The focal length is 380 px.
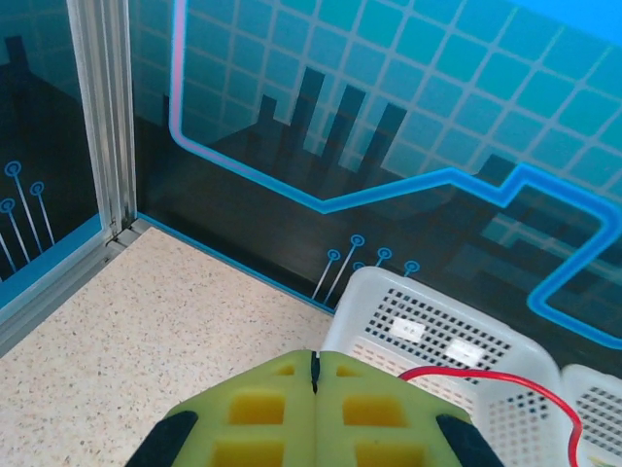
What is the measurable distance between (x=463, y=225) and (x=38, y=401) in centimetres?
46.4

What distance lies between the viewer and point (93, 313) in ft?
1.437

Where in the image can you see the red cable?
(486,376)

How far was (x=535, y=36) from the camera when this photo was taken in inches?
11.49

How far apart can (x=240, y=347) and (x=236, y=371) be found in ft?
0.098

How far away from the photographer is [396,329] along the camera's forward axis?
493 mm

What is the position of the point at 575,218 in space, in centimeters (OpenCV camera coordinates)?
(25.5, -1.4, 36.1)

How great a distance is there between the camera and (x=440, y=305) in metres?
0.463

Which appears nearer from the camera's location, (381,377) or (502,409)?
(381,377)

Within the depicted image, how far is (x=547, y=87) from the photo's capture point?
308mm

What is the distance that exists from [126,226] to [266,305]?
0.819 ft

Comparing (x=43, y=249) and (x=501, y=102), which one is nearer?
(x=501, y=102)

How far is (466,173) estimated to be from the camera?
1.225 feet

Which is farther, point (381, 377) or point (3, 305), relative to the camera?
point (3, 305)

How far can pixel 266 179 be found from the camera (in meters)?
0.462

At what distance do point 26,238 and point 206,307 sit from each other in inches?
8.95

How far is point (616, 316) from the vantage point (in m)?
0.406

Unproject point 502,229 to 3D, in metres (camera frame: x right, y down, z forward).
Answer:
(0.201, -0.004, 0.393)
